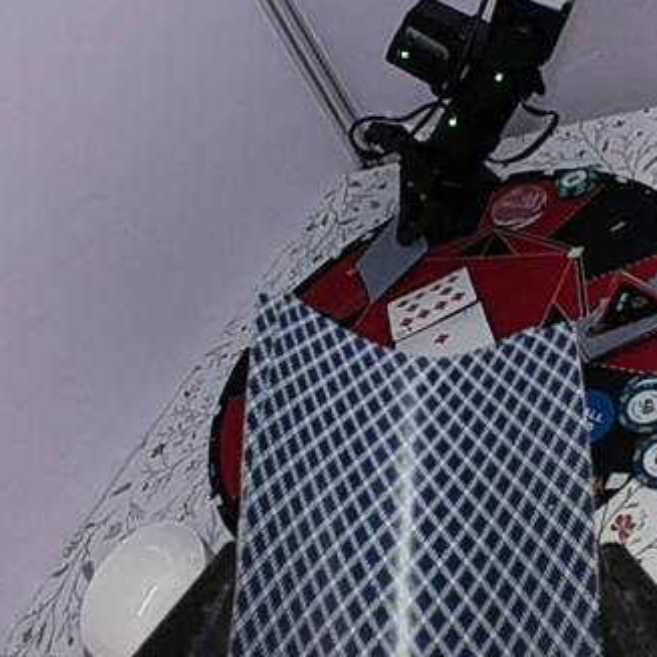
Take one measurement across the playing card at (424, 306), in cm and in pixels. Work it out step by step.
Actual size ≈ 8.4 cm
Opposite edges: (391, 324), (472, 283)
Size in the image = √((472 - 391)² + (324 - 283)²) = 91 px
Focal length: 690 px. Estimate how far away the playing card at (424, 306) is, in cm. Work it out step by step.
Depth = focal length × actual size / size in the image = 690 × 8.4 / 91 = 63.7 cm
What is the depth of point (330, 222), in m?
0.889
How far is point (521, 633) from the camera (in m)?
0.076
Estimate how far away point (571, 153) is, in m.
0.745
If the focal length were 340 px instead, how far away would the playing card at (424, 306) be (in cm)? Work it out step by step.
Depth = focal length × actual size / size in the image = 340 × 8.4 / 91 = 31.4 cm
